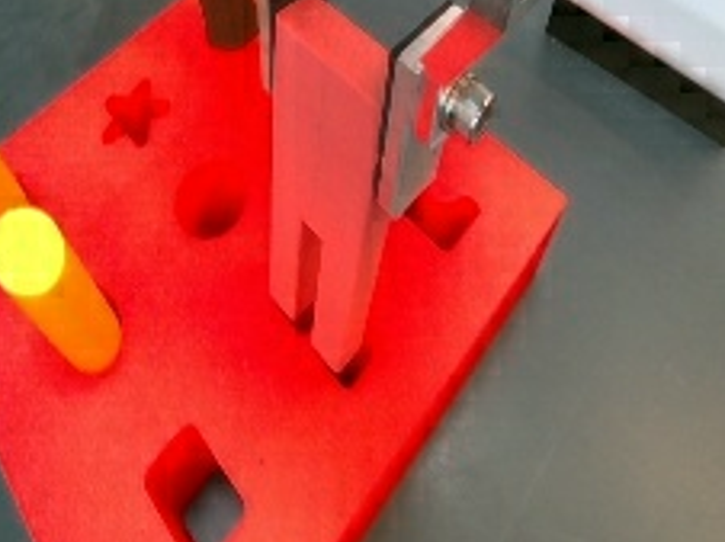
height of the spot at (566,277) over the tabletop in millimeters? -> 0
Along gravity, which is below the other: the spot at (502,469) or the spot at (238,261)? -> spot at (502,469)
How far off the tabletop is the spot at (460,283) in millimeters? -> 50
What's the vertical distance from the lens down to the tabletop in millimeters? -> 240
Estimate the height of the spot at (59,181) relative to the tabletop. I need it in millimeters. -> 49
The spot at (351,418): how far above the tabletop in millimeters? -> 49
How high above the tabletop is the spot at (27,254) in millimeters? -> 99
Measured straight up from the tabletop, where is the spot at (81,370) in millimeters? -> 53
